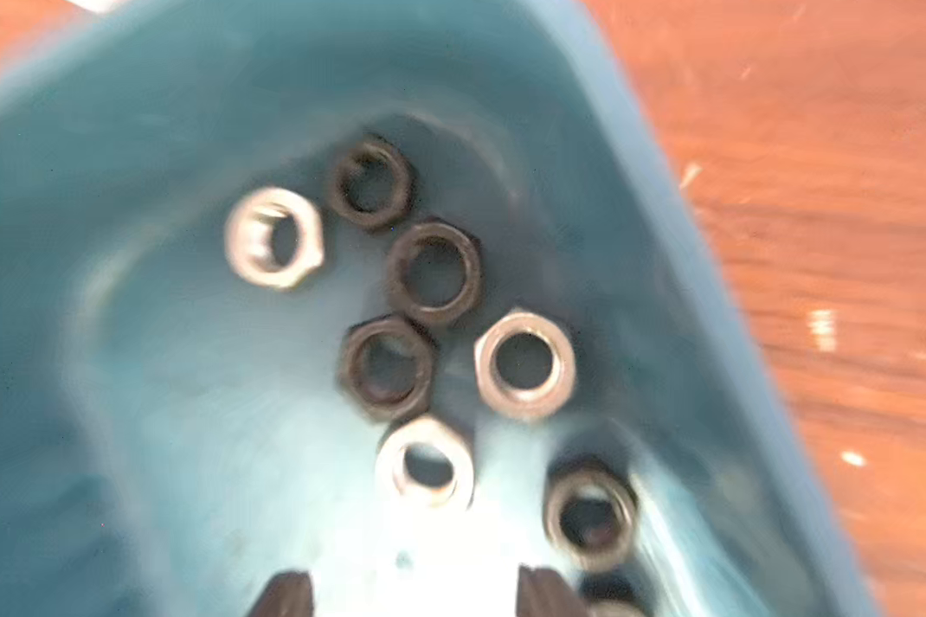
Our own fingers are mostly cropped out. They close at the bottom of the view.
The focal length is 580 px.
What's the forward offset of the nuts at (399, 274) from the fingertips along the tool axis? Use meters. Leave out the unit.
0.074
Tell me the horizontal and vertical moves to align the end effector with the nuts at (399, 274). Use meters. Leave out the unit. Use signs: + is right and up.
(-0.003, 0.021)
